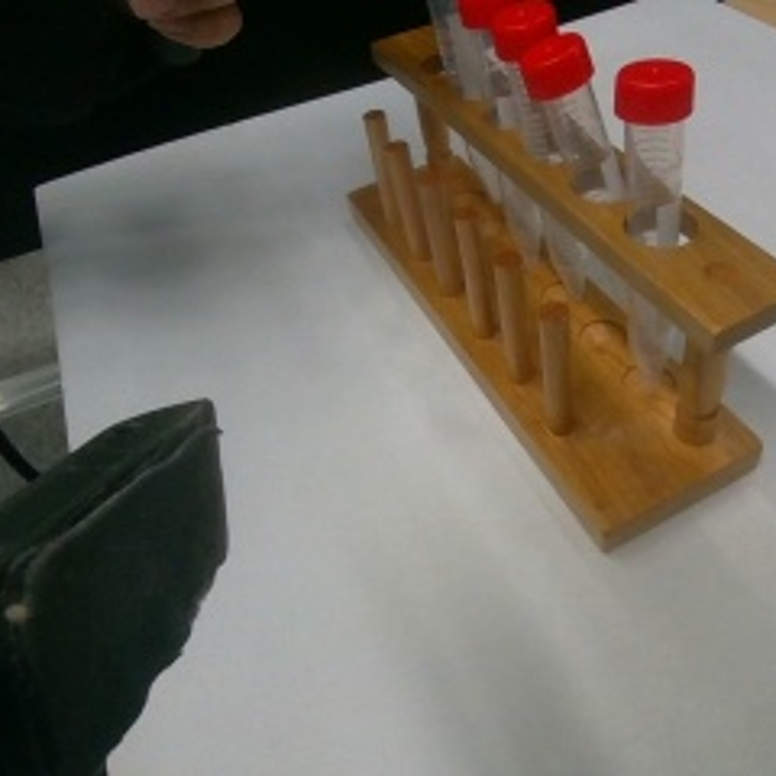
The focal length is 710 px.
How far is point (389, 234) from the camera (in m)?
0.347
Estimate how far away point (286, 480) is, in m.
0.271
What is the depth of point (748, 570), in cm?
23.0
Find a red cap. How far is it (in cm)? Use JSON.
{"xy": [654, 88], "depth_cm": 18.2}
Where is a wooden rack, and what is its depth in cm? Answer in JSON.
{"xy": [638, 444], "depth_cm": 24.8}
